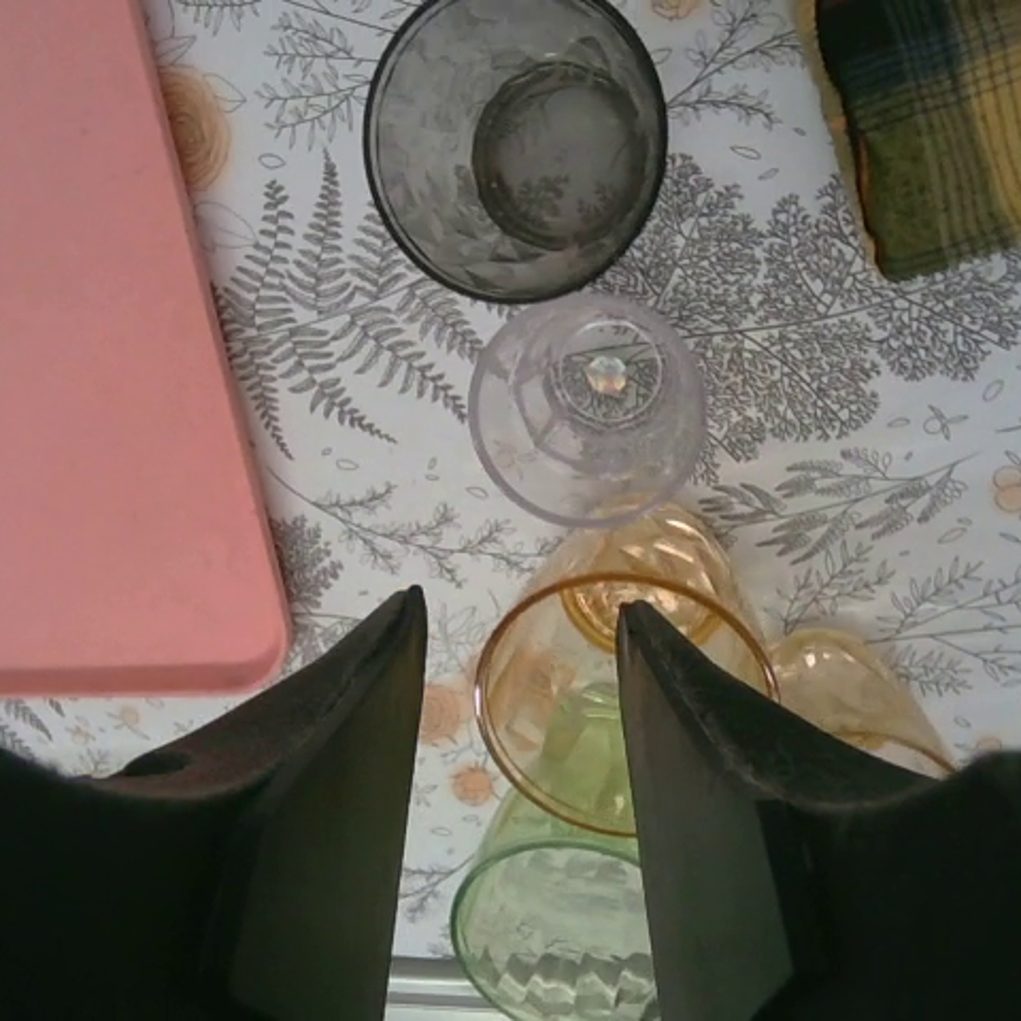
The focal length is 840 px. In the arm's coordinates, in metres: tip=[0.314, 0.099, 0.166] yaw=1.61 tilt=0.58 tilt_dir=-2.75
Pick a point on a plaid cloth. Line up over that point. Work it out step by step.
Plaid cloth: pixel (996, 122)
Going straight down, the gripper lands at: (621, 427)
Offset right in the image ~ 0.098 m
Offset up in the image ~ 0.092 m
Image right, in the arm's axes = (cos(yaw), sin(yaw)) = (cos(1.61), sin(1.61)) = (-0.039, 0.999)
Image up, in the arm's axes = (-sin(yaw), cos(yaw)) = (-0.999, -0.039)
Move = offset right * image right + offset up * image up = 0.098 * (-0.039, 0.999) + 0.092 * (-0.999, -0.039) = (-0.096, 0.094) m
Target = tip + move = (0.314, 0.099) + (-0.096, 0.094) = (0.218, 0.193) m
Length of the move = sqrt((-0.096)**2 + 0.094**2) = 0.134 m
Already lined up (within 0.02 m)? 0.134 >= 0.02, so no
